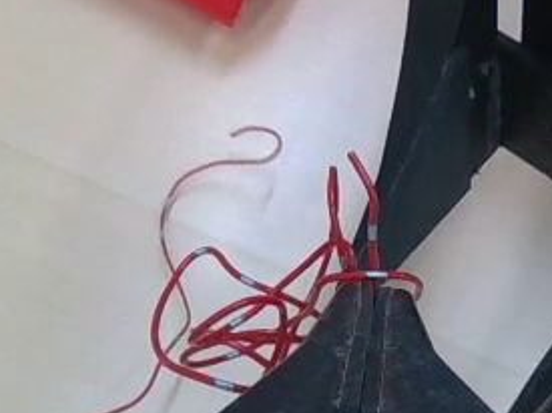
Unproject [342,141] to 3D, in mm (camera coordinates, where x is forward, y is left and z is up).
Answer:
(373, -32, 31)

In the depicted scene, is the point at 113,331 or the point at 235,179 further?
the point at 235,179

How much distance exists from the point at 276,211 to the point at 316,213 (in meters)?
0.018

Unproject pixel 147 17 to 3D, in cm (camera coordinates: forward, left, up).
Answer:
(38.6, 5.9, 8.9)

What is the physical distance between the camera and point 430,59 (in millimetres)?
205

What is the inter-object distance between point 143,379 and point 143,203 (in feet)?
0.250

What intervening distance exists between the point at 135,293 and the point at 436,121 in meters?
0.178

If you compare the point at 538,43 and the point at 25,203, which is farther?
the point at 25,203

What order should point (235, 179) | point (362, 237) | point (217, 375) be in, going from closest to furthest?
point (362, 237)
point (217, 375)
point (235, 179)

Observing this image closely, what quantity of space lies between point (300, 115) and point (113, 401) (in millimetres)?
151

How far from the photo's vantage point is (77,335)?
1.110 feet

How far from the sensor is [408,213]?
0.228 m

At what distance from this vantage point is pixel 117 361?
33.6 centimetres

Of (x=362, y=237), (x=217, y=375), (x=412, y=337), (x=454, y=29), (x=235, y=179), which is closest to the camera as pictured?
(x=412, y=337)

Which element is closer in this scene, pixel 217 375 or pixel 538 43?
pixel 538 43

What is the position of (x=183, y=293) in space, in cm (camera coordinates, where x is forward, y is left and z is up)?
(34.6, 3.8, -3.7)

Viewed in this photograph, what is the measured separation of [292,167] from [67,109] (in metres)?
0.102

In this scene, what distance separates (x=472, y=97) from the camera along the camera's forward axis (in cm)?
22.2

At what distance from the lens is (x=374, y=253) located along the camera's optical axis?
8.79 inches

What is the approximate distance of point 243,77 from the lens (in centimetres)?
38.0

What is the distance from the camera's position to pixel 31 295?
34.2 cm

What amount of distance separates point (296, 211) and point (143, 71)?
0.315 feet

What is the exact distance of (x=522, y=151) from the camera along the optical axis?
0.809ft
